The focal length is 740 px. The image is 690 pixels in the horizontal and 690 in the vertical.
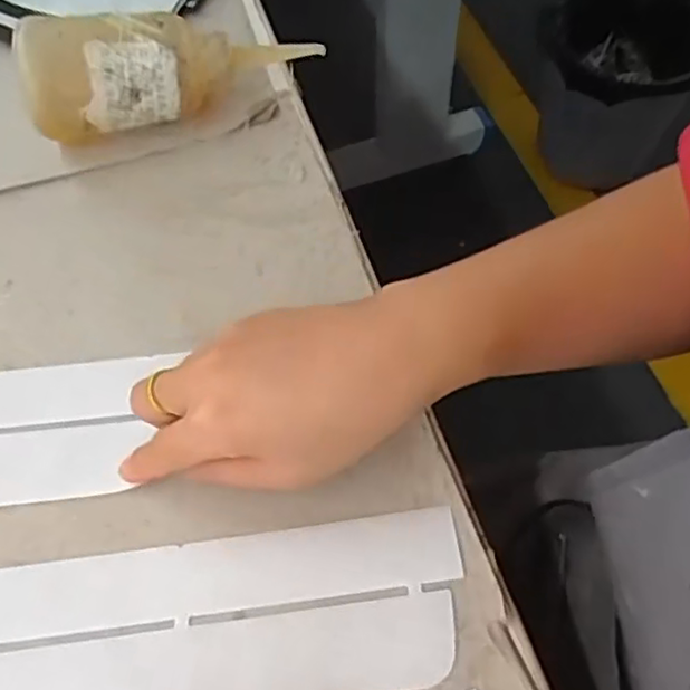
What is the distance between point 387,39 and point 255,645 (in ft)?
4.979

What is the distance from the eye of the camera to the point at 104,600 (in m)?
0.307

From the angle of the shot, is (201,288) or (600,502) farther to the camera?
(201,288)

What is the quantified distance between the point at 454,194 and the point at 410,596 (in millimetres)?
1189

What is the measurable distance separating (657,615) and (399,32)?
1.526m

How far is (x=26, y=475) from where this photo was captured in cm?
33.6

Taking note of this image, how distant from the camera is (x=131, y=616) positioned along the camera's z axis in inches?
11.93

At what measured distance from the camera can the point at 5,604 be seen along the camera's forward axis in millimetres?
308

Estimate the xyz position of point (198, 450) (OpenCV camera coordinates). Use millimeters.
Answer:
(-55, 40, 279)

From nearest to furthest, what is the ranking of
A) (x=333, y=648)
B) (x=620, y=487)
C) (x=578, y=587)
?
(x=620, y=487) → (x=333, y=648) → (x=578, y=587)

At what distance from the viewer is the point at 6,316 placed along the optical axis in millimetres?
386

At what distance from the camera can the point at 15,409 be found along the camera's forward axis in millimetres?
355

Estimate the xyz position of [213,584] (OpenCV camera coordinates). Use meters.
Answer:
(-0.055, 0.100, 0.308)

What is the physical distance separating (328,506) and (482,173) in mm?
1199

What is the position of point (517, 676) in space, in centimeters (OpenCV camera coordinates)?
(6.5, 12.6, 28.1)

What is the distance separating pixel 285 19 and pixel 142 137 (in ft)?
3.803

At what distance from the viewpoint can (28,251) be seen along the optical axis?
1.327ft

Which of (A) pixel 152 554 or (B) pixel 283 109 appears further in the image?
(B) pixel 283 109

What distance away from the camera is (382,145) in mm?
1392

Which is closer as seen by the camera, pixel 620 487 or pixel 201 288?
pixel 620 487

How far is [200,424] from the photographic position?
0.275 meters

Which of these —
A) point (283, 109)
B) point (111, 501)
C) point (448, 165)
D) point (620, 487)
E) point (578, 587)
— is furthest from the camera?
point (448, 165)
